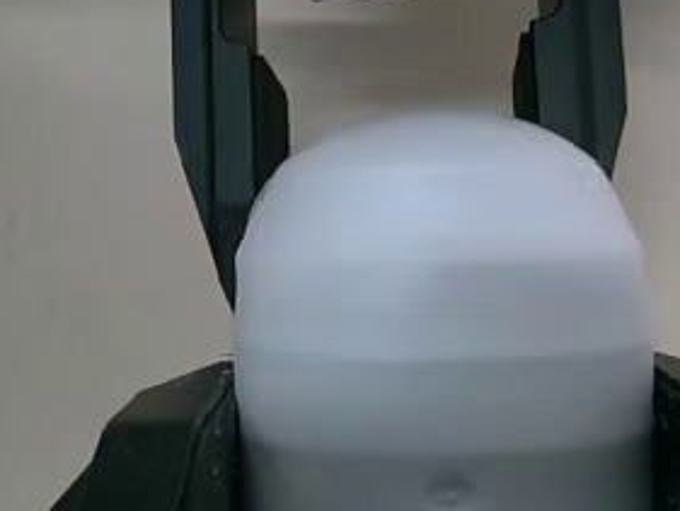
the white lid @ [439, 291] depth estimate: 3.2in
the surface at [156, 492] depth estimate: 2.7in
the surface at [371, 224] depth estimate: 3.3in
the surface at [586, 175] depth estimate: 3.6in
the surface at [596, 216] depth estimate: 3.4in
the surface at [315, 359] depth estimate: 3.2in
